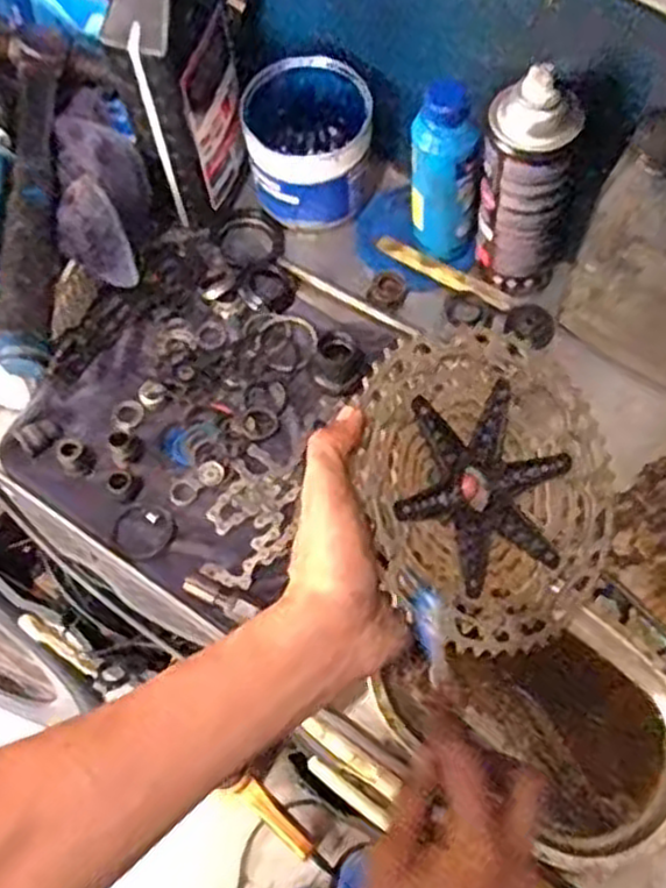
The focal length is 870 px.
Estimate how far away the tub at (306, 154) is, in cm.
71.6
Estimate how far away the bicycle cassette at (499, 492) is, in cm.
54.4
